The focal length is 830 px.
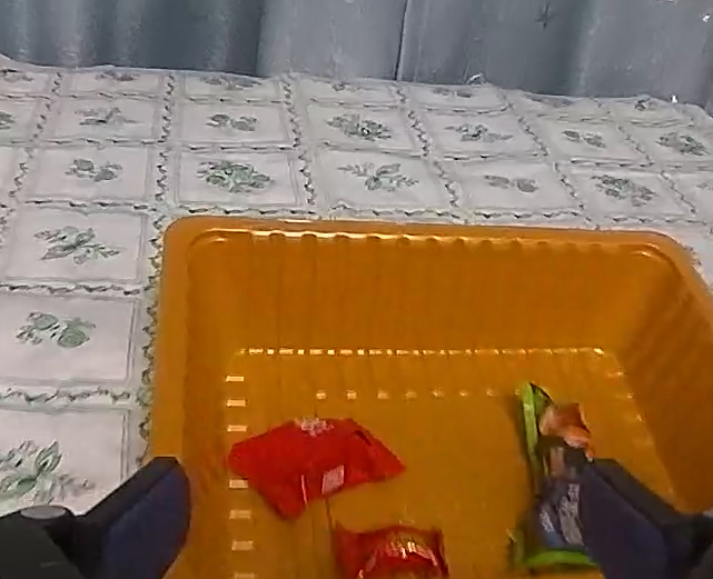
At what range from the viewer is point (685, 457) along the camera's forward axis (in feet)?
1.258

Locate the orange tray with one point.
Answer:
(187,391)

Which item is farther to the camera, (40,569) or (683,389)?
(683,389)

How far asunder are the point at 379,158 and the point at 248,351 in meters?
0.238

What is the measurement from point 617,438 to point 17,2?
2.048 ft

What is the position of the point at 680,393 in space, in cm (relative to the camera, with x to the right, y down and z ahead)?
(16.4, 5.4, 39.8)

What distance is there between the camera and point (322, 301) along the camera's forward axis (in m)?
0.417

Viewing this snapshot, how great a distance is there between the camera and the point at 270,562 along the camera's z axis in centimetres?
32.8

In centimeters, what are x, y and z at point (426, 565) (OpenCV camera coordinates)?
(2.8, 11.2, 32.3)

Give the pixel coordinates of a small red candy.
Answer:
[393,555]

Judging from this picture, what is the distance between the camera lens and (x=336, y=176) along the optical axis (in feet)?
1.915

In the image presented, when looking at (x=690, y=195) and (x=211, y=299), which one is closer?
(x=211, y=299)

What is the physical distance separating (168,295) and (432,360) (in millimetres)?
151

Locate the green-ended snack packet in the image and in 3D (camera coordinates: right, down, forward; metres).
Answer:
(551, 475), at (0.087, 0.084, 0.361)

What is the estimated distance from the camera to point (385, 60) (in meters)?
0.752

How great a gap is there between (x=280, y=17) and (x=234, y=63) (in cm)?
7.8

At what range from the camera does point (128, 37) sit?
74.7 centimetres

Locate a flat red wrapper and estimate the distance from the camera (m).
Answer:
[315,463], 0.347 m

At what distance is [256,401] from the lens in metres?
0.399

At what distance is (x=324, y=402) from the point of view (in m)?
0.406

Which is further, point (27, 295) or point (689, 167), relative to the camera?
point (689, 167)
